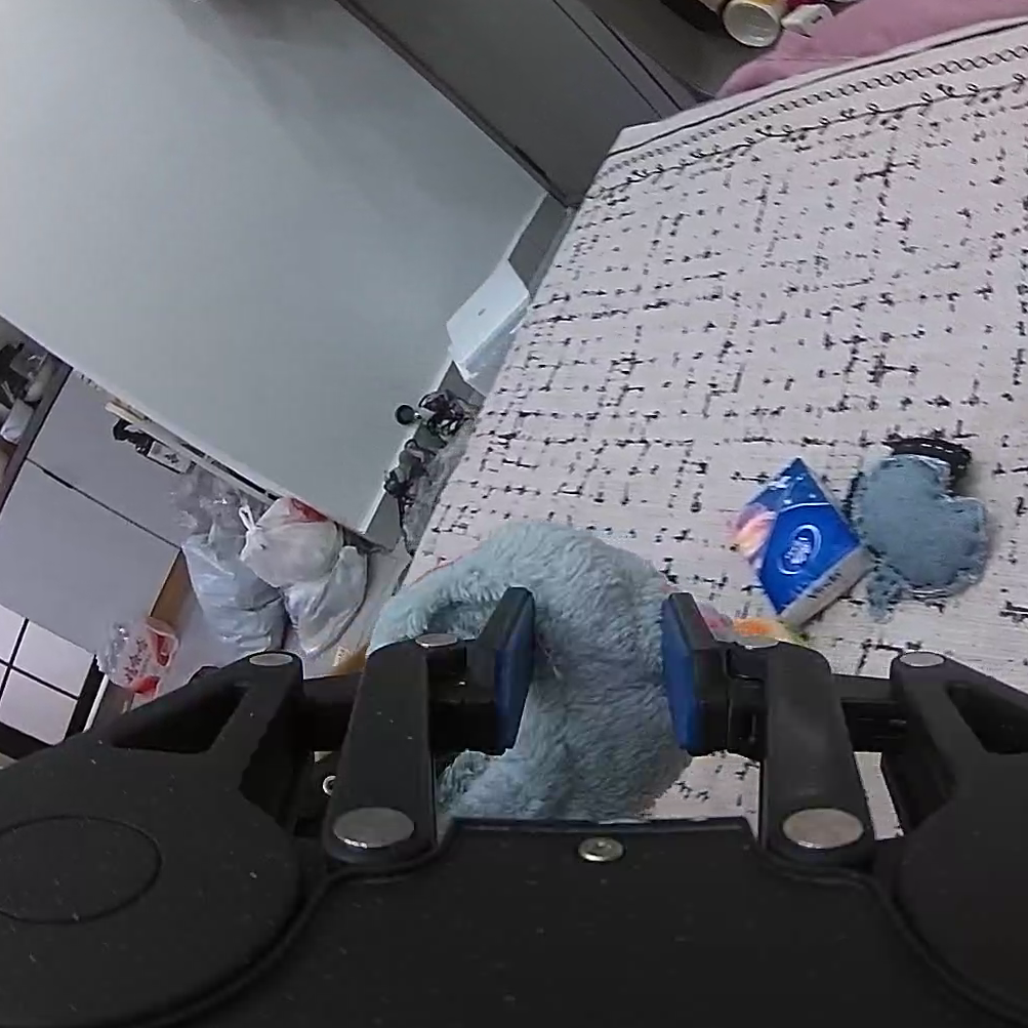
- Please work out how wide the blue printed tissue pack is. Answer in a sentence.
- I'd estimate 4.8 centimetres.
